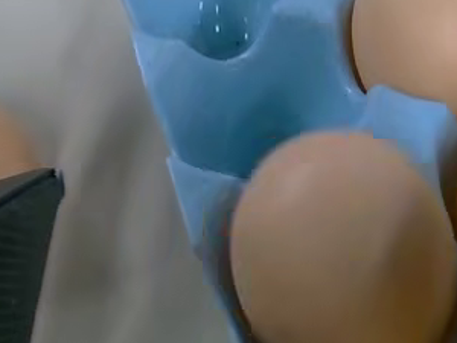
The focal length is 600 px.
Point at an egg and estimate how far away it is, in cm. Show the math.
Location: (345, 261)
Endpoints: (232, 262), (456, 262)
Size in pixels = 456 - 232 = 224 px
Real size: about 3.8 cm
Depth = focal length * real size / size in pixels = 600 * 3.8 / 224 = 10.2 cm
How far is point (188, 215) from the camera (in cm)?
11.5
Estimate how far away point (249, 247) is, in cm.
10.3
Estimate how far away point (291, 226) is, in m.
0.099
